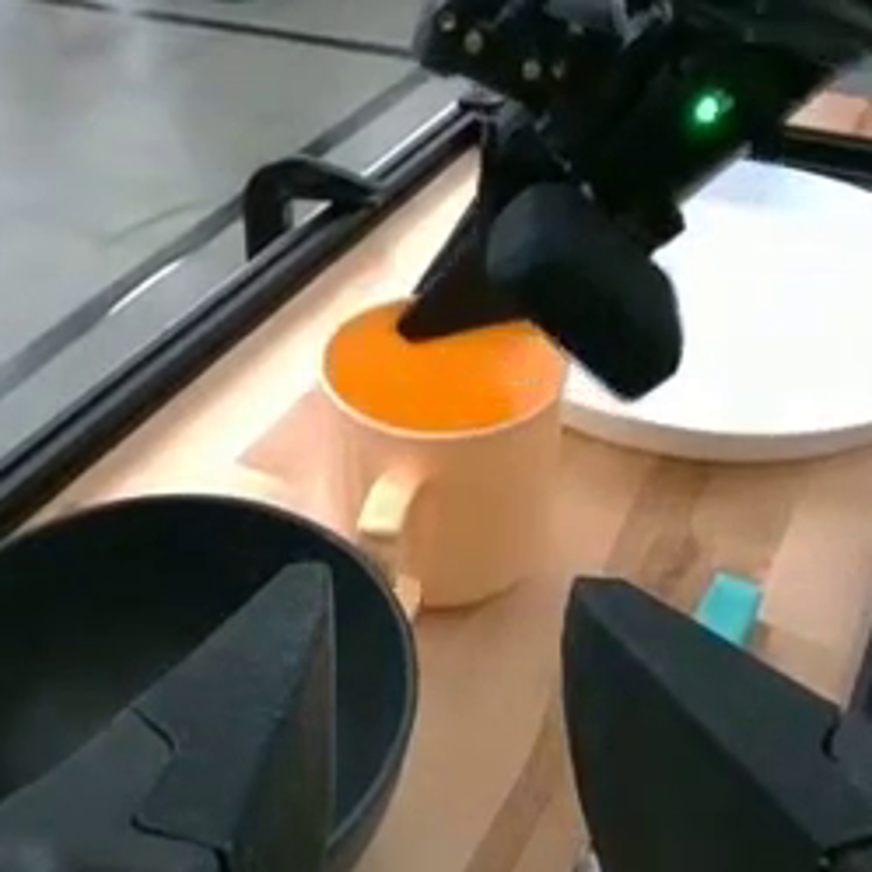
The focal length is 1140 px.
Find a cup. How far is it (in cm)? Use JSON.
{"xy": [450, 404], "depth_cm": 42.6}
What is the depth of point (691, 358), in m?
0.540
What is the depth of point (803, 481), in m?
0.466
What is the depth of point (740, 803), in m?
0.067
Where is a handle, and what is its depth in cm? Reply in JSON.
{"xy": [393, 492], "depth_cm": 37.1}
